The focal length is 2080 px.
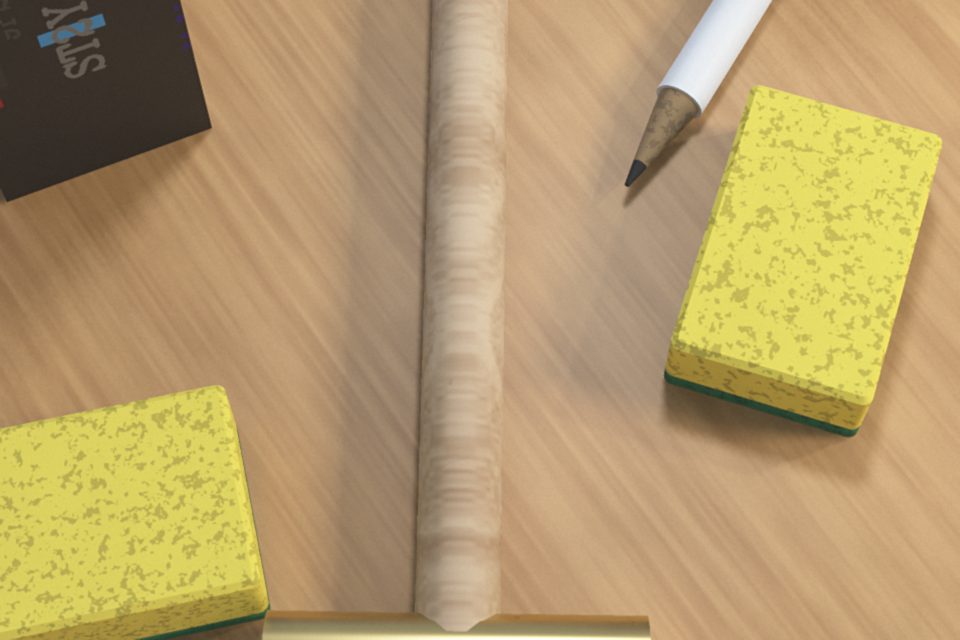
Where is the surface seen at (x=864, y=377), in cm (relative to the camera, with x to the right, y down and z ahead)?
(11.4, 1.7, 61.5)

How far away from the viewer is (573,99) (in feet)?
2.258

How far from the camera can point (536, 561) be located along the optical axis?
0.625m

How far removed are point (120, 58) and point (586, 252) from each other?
0.159m

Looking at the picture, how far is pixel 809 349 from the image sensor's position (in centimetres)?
61.9

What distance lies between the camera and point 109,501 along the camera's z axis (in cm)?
59.5

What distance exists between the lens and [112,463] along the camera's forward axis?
1.968ft

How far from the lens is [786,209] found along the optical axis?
0.638 m

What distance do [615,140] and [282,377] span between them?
0.444ft

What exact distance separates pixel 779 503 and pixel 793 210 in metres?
0.090

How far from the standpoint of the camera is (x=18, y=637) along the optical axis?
0.581 metres

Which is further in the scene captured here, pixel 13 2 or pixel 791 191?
pixel 791 191

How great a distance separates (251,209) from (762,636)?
21.2 centimetres

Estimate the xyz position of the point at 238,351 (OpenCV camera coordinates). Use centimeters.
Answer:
(-7.6, 1.0, 65.2)

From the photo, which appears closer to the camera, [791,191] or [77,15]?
[77,15]

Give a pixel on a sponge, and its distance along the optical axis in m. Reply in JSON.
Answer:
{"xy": [803, 261], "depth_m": 0.631}

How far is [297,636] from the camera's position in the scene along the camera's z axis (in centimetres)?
58.9

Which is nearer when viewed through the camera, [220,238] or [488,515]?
[488,515]
